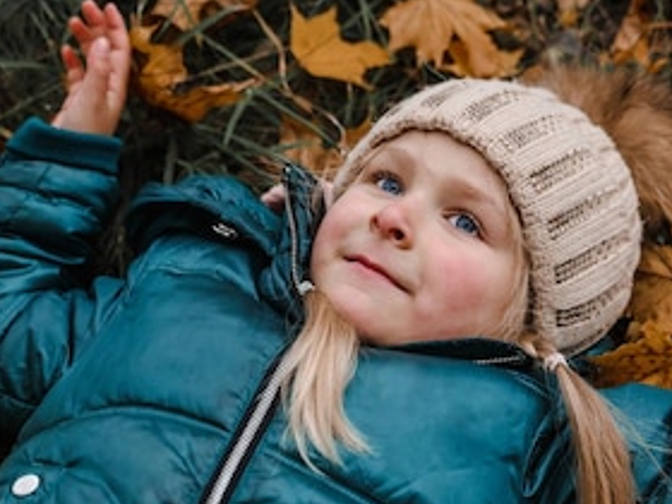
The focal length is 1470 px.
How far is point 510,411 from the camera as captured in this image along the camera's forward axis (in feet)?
8.16

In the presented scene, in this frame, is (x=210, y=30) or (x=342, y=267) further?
(x=210, y=30)

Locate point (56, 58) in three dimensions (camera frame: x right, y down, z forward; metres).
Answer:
(-0.60, -0.41, 3.13)

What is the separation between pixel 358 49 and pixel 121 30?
50 cm

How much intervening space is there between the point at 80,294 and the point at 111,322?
17cm

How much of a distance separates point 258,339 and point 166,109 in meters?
0.76

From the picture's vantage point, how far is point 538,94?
2.76 meters

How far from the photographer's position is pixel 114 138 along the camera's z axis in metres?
2.91

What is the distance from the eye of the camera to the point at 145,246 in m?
2.84

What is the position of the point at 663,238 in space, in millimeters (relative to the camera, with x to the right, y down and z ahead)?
(655, -27, 2942)

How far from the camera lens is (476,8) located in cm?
313

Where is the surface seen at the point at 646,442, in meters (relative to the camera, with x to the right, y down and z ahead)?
(0.54, 0.33, 2.55)

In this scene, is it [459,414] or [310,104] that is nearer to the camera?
[459,414]

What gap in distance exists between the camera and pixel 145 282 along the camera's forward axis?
266cm

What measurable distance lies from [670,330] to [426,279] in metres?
0.59

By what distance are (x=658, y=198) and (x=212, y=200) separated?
2.79 ft

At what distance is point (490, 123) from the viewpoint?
2604 mm

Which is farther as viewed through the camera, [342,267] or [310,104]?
[310,104]

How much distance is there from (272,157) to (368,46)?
0.31 m

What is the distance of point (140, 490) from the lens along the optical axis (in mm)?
2289

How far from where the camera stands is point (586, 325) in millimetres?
2691
